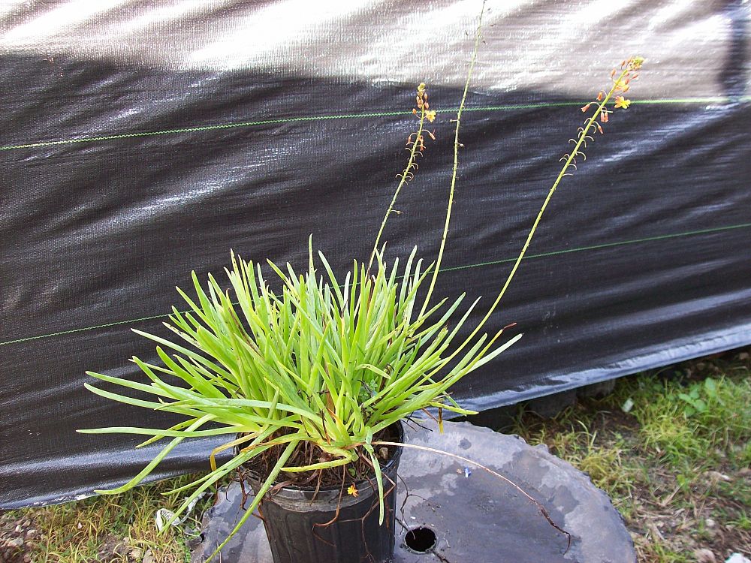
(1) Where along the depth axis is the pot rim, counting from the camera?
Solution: approximately 95.4 cm
